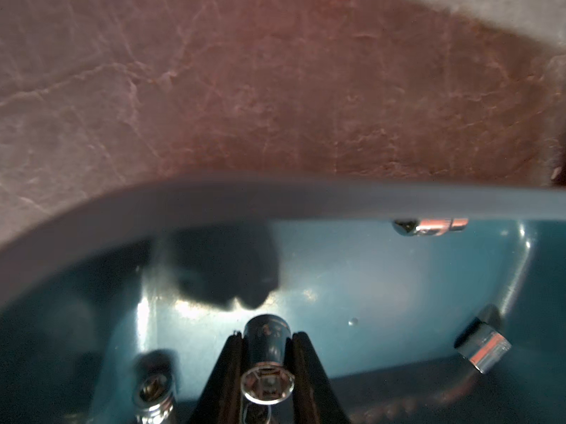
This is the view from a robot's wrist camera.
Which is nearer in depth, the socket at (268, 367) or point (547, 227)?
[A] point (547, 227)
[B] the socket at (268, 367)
B
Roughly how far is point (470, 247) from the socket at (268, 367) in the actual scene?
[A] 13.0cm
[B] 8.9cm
A
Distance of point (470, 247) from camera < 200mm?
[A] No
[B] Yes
B
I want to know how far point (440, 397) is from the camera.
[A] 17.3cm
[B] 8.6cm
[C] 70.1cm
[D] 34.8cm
A
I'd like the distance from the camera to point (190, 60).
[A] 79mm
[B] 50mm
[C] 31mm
A
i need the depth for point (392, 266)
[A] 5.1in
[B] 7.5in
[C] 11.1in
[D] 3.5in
A
